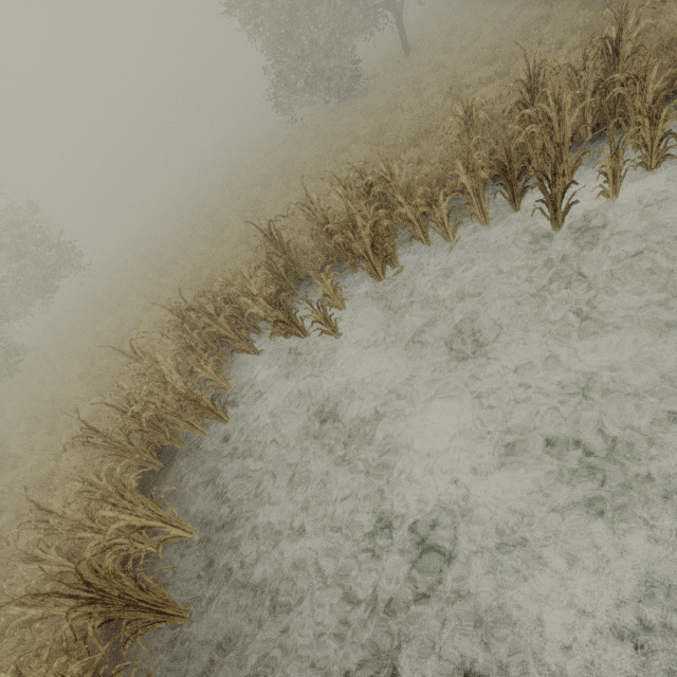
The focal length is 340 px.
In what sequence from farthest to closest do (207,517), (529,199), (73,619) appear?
(529,199), (207,517), (73,619)

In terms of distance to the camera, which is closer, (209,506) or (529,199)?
(209,506)

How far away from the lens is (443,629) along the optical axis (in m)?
3.17

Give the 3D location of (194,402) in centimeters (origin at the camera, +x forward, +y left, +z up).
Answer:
(665, 284, -126)

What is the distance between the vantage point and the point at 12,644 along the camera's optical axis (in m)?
5.29

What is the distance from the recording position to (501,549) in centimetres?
336

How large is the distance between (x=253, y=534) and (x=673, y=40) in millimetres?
11980

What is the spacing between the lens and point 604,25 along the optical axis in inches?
317

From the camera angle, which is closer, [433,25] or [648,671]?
[648,671]

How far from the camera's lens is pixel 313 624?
3.71 meters

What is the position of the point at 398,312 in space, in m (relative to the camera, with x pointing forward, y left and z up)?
(6.39, -1.13, 0.49)

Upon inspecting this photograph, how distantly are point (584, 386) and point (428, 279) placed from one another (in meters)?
3.27

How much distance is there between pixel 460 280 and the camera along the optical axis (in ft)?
19.9

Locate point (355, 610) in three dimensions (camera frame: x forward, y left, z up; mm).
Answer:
(3615, -186, -2909)

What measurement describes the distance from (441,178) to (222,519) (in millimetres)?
8270

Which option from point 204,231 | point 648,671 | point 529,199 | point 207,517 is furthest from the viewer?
point 204,231

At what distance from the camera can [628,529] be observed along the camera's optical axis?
9.87ft

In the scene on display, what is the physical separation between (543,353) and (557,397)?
663 millimetres

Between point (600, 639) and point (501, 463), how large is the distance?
1.53 meters

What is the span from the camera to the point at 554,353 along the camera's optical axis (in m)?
4.39

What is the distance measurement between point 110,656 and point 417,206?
28.0 feet

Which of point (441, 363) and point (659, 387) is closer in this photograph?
point (659, 387)

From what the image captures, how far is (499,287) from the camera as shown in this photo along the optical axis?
5.53 m
